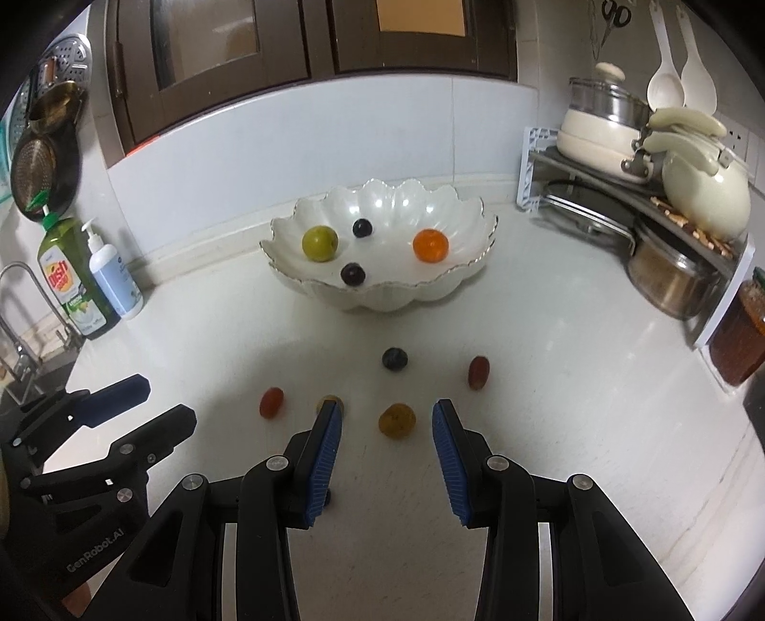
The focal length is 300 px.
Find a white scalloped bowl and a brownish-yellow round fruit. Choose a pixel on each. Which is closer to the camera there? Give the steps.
White scalloped bowl: pixel (399, 212), depth ≈ 43.1 cm
Brownish-yellow round fruit: pixel (397, 421), depth ≈ 20.6 cm
Comparison: 20.6 < 43.1
Closer: brownish-yellow round fruit
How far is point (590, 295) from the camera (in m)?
0.315
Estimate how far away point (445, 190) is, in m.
0.397
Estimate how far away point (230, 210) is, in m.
0.408
